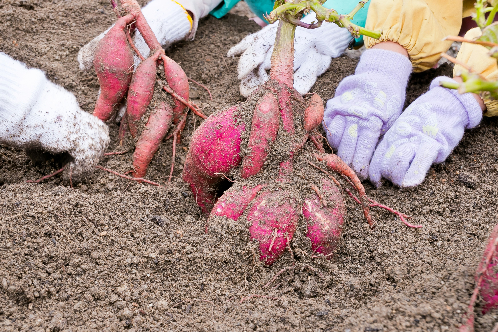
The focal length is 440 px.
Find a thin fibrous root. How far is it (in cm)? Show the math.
Location: (370, 200)
Edge pixels: (308, 162), (420, 227)
Span in pixels = √((420 - 308)² + (227 - 162)²) = 129 px
Actual span ≈ 15.8 cm
Depth = focal length · actual span / span in pixels = 440 · 15.8 / 129 = 53.9 cm
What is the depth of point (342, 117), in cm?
62.0
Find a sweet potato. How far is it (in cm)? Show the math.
Location: (212, 156)
Edge pixels: (196, 202), (233, 106)
Span in pixels = √((233 - 196)² + (202 - 106)²) = 103 px
Actual span ≈ 12.3 cm
Depth = focal length · actual span / span in pixels = 440 · 12.3 / 103 = 52.5 cm
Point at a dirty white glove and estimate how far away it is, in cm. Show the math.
Location: (304, 54)
Edge pixels: (237, 67), (352, 37)
Span in pixels = √((352 - 237)² + (67 - 37)²) = 119 px
Actual span ≈ 18.8 cm
Depth = focal length · actual span / span in pixels = 440 · 18.8 / 119 = 69.5 cm
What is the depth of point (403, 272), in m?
0.459
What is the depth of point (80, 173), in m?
0.582
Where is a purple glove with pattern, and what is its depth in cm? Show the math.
Location: (366, 106)
Edge pixels: (343, 159), (392, 51)
Span in pixels = √((392 - 343)² + (159 - 51)²) = 119 px
Actual span ≈ 16.7 cm
Depth = focal length · actual span / span in pixels = 440 · 16.7 / 119 = 61.7 cm
